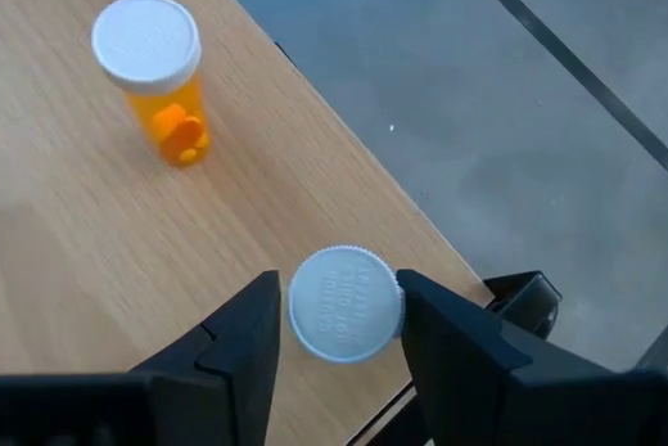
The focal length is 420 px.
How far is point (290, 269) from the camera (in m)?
0.157
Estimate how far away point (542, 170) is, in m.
1.041
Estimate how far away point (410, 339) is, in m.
0.094
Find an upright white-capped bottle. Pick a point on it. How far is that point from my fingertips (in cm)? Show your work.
Where the fingertips would meet: at (344, 286), depth ≈ 10.9 cm
Upright white-capped bottle: at (344, 303), depth ≈ 9.4 cm
Forward = object depth - fingertip depth = 9.4 - 10.9 = -1.5 cm
Right of the fingertips ≈ -0.1 cm
Down from the fingertips ≈ 0.1 cm
Total distance = √(forward² + right² + down²) = √((-1.5)² + (-0.1)² + 0.1²) = 1.5 cm
